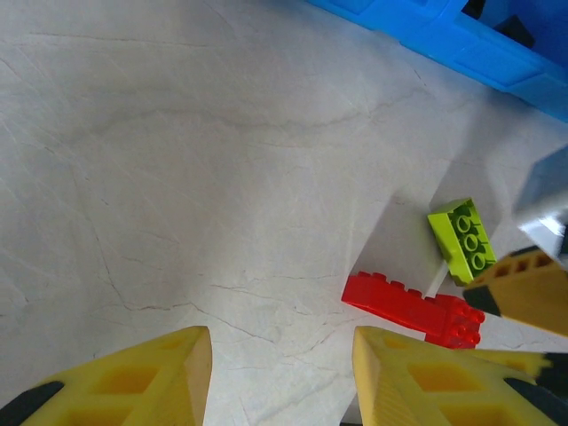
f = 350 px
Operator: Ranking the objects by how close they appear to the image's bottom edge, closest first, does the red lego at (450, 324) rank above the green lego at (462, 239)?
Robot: Yes
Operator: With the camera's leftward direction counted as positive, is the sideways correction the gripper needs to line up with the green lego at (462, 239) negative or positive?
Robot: Negative
